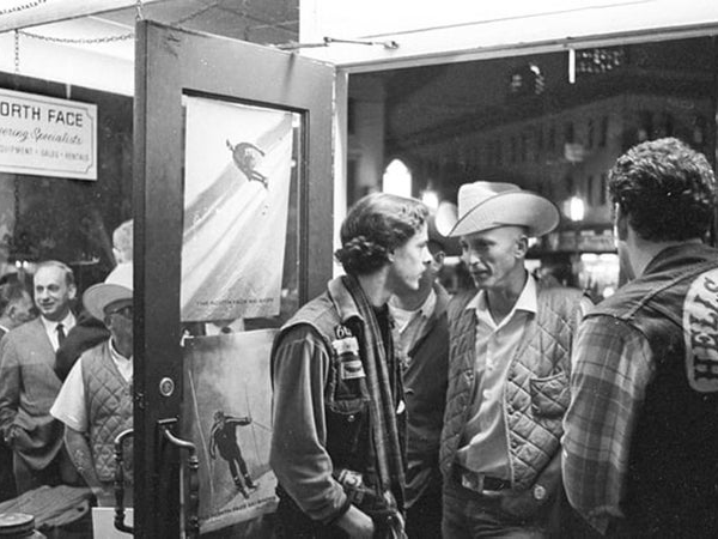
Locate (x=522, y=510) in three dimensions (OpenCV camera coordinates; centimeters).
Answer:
(46, 68, 299)

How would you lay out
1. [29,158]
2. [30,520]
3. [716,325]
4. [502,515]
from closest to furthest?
[716,325], [502,515], [30,520], [29,158]

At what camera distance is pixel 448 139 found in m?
3.19

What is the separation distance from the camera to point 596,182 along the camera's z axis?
9.43 feet

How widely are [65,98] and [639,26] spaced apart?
2608 mm

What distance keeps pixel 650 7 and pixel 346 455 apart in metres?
1.56

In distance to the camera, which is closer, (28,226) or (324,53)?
(324,53)

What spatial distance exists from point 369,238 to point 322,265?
0.25 meters

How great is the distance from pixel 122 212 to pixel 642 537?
2.71m

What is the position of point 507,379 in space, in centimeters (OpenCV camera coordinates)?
(43, 31, 302)

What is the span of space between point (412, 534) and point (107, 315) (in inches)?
69.7

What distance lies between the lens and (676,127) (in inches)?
108

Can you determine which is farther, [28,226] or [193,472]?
[28,226]

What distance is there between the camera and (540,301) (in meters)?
2.98

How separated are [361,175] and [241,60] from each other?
0.56 m

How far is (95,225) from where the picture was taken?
4.53 m

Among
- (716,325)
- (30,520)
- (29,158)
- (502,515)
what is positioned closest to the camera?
(716,325)

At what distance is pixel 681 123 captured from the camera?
2729mm

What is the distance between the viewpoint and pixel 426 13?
3.29m

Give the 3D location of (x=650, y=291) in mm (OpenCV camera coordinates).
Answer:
(731, 56, 2650)

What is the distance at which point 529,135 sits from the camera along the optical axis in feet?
9.91

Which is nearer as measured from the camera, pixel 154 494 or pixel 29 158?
pixel 154 494

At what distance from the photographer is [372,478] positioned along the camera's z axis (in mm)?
3202
